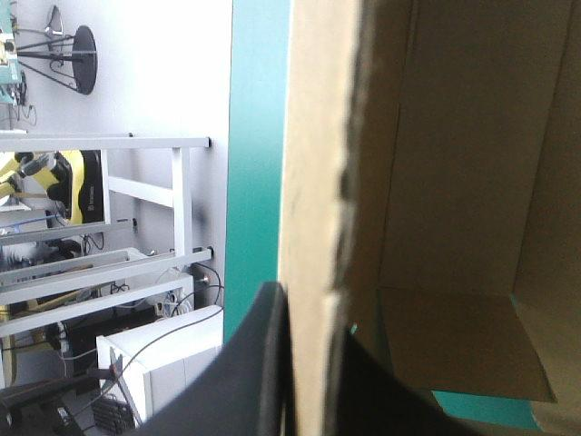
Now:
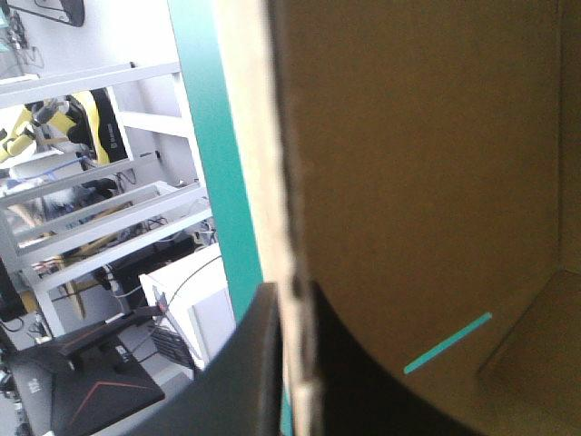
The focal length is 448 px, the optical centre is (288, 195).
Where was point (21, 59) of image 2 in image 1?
[14, 114]
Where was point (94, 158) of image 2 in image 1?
[68, 217]
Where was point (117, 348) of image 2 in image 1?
[59, 409]
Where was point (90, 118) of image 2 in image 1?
[74, 178]
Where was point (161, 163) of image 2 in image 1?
[135, 232]
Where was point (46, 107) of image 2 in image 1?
[36, 161]
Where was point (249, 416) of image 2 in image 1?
on the gripper
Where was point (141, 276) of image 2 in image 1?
[98, 337]
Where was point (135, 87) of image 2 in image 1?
[128, 155]
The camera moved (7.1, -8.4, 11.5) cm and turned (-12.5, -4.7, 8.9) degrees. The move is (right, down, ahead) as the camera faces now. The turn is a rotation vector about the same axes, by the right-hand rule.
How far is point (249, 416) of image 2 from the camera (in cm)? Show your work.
In image 1: it moves with the camera, so can't triangulate
Depth ≈ 6.2 cm
